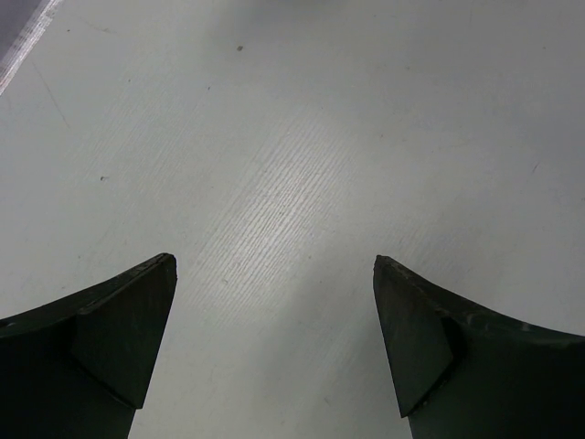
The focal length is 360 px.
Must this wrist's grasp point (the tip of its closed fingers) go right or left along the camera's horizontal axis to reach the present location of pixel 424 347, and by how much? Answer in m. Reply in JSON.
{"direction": "right", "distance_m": 0.041}

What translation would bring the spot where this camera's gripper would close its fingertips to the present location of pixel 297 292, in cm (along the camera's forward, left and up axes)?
(20.9, -1.7, -5.2)

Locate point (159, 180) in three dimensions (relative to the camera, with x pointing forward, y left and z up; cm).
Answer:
(38.5, 13.6, 4.5)

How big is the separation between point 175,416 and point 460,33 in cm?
48.7

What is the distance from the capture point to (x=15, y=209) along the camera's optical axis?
399mm

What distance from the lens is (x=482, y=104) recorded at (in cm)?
35.7

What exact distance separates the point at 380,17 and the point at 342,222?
22.2 cm

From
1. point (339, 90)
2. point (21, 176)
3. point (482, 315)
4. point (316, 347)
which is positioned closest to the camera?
point (482, 315)

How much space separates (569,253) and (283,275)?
0.272m

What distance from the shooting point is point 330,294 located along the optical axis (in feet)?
1.164

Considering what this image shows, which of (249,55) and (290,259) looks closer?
(290,259)

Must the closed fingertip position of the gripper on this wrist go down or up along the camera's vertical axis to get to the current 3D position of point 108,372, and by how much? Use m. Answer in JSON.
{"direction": "down", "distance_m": 0.023}

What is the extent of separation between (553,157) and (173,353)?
42.4 cm

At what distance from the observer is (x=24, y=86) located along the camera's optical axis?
41.3 cm

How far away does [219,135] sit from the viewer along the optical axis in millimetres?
383

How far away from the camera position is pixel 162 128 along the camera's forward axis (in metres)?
0.390

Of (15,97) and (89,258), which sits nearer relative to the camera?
(89,258)

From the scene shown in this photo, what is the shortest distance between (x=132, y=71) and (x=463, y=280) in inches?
16.37

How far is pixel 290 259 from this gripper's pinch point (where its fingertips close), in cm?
21.4

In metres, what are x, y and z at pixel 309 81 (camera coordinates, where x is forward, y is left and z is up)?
(0.378, -0.025, 0.149)

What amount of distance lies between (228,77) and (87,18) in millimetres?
188

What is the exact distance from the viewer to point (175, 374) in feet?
1.190

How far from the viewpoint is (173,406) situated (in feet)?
1.180

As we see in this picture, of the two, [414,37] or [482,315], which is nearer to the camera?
[482,315]

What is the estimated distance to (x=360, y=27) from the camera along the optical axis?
379mm

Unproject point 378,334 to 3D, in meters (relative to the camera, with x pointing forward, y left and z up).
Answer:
(0.346, -0.090, -0.108)

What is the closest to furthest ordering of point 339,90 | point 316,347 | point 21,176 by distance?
point 316,347
point 339,90
point 21,176
